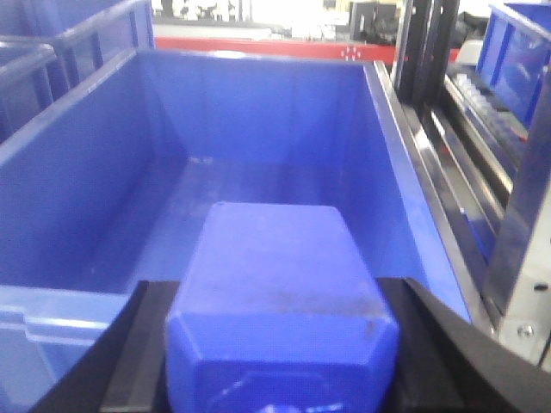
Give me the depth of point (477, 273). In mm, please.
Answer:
It's 469 millimeters away.
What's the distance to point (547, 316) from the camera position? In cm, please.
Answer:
Roughly 38.3 centimeters.
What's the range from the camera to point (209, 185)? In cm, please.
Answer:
Roughly 62.2 centimeters.
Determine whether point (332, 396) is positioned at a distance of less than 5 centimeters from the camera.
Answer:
No.
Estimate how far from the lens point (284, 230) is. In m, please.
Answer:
0.106 meters.
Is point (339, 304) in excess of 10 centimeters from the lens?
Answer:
No.
